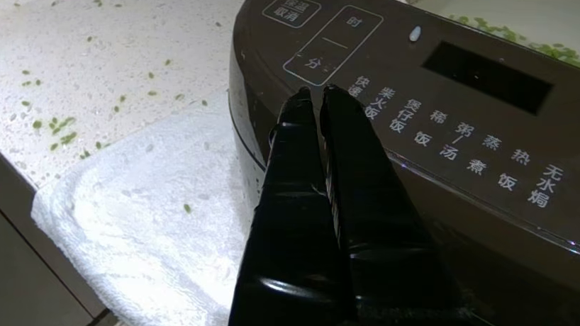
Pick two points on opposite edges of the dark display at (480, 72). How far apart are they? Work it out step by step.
Real size ≈ 4.3 cm
Opposite edges: (431, 52), (545, 100)
Apparent size = √((545 − 431)² + (100 − 52)²) = 124 px
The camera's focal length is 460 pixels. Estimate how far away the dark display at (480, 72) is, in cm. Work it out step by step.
Distance from the camera = focal length × real size ÷ apparent size = 460 × 4.3 ÷ 124 = 16.0 cm
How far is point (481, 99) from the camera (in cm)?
15.8
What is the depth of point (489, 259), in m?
0.133
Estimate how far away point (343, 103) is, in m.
0.121
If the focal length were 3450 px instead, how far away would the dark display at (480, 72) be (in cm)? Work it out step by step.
Distance from the camera = focal length × real size ÷ apparent size = 3450 × 4.3 ÷ 124 = 119.6 cm
